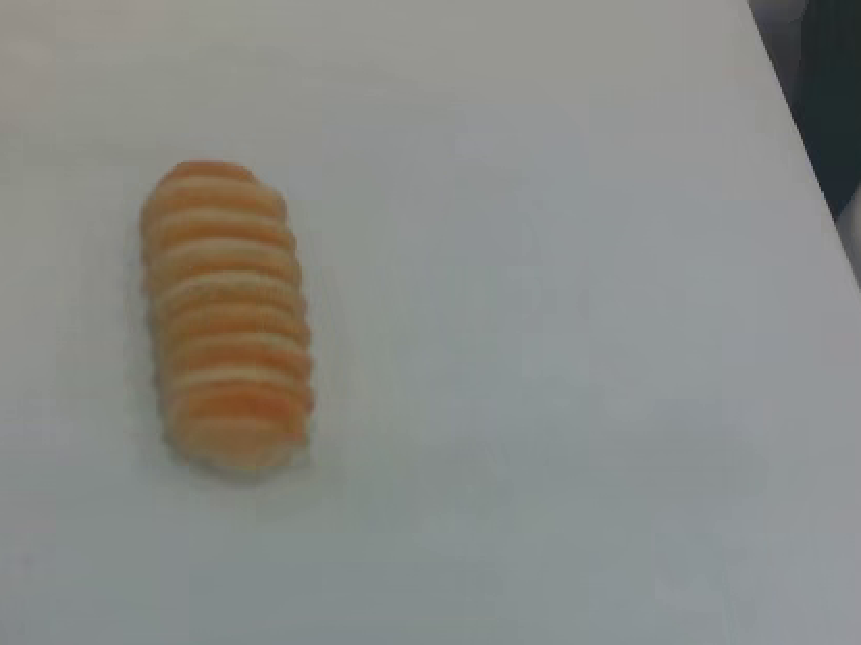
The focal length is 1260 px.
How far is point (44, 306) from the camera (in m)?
0.542
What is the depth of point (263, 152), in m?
0.594
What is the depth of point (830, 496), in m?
0.509
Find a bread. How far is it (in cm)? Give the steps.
Position in the image: (229, 317)
Edges: (150, 328), (306, 307)
Size in pixels = √((306 - 150)² + (328 - 307)²) = 157 px
Physical size ≈ 6.4 cm
Distance from the camera = focal length · physical size / size in pixels = 1260 · 6.4 / 157 = 51.4 cm
